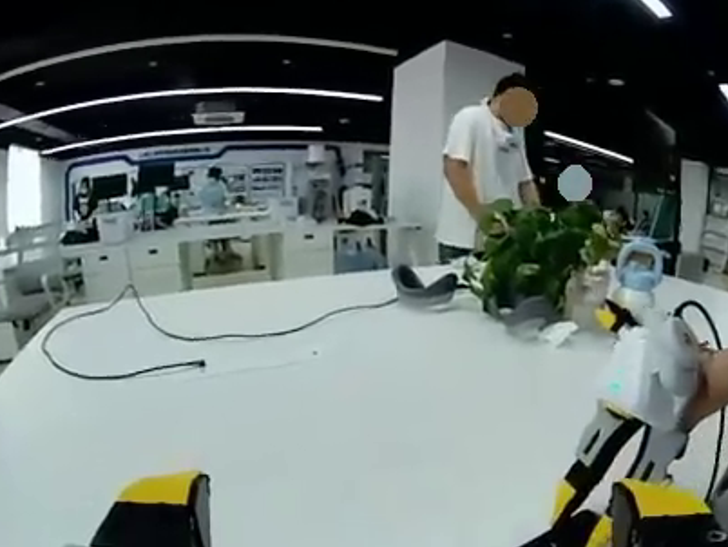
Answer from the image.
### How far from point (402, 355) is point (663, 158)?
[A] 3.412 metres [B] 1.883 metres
[B] 1.883 metres

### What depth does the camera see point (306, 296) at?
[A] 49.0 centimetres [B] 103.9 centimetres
[B] 103.9 centimetres

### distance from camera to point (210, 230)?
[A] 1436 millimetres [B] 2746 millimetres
[B] 2746 millimetres

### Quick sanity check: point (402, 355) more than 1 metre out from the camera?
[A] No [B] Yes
[A] No

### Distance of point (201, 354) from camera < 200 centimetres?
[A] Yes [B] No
[A] Yes

